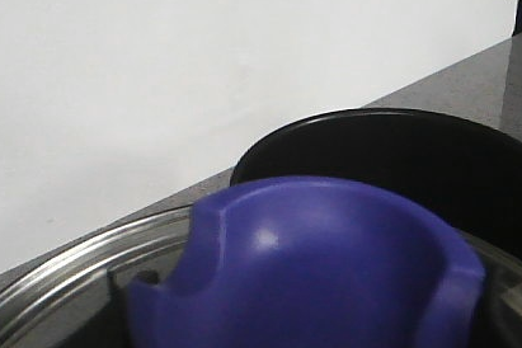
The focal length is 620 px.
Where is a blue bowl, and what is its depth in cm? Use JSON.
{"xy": [305, 328], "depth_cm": 10.5}
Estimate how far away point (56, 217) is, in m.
0.488
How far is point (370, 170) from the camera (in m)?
0.416
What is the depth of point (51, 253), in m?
0.493
